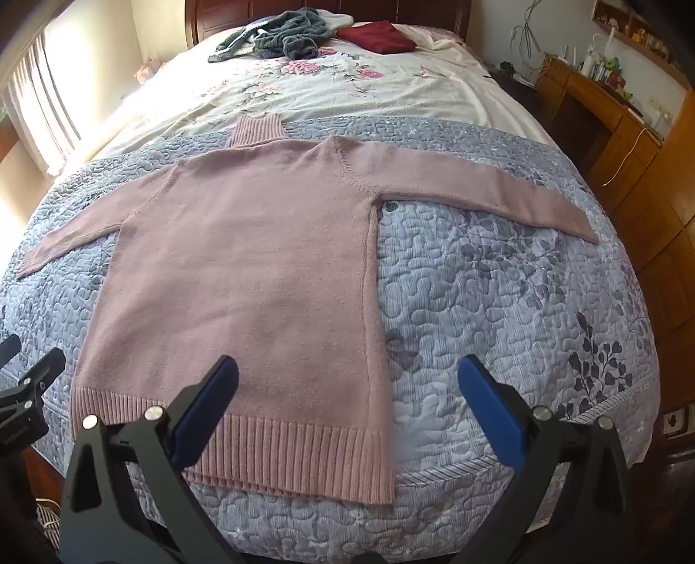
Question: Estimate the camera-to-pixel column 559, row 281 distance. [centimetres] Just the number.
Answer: 29.6

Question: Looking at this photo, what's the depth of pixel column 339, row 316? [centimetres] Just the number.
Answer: 28.2

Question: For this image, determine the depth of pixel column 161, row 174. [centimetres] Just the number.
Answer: 42.9

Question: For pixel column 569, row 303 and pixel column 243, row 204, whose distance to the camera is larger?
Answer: pixel column 243, row 204

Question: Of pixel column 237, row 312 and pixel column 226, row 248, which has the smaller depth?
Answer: pixel column 237, row 312

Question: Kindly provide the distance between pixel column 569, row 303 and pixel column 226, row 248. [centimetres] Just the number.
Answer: 49.0

